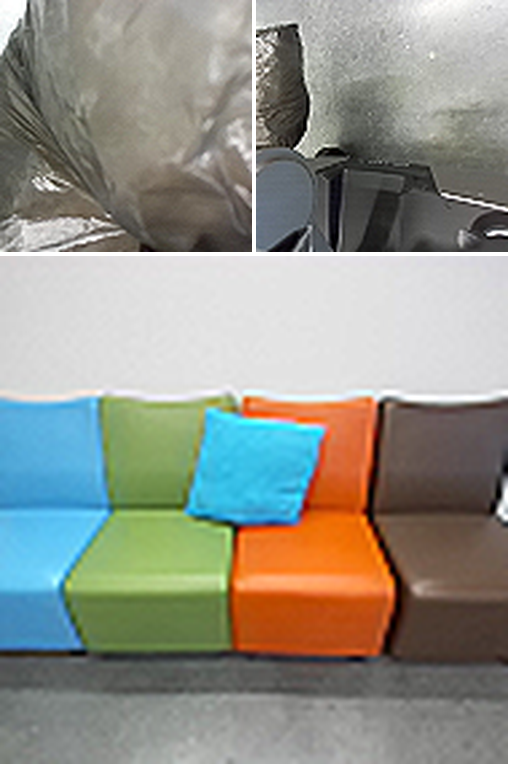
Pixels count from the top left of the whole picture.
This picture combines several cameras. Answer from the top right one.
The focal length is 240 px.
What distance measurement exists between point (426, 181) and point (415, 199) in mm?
46

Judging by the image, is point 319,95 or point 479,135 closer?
point 479,135

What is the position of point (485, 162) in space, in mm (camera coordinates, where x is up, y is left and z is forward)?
(-89, -249, 623)

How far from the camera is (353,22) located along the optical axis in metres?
0.785

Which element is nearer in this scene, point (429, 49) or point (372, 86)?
point (429, 49)

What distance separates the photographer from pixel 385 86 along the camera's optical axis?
2.454 feet

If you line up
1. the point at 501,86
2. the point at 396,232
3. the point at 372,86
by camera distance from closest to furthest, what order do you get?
the point at 396,232, the point at 501,86, the point at 372,86

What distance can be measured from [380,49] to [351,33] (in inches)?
5.24

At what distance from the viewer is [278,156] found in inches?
10.46

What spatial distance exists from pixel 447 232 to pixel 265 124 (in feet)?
1.394

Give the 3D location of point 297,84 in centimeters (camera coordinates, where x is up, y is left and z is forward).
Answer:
(9.7, 19.6, 54.5)

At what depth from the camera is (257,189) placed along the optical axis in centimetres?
24.1

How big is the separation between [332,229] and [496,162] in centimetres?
42.4

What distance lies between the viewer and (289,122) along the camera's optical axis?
56.0 centimetres

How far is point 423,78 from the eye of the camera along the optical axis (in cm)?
68.4

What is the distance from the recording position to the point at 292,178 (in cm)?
27.8

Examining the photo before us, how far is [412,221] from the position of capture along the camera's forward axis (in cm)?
44.6
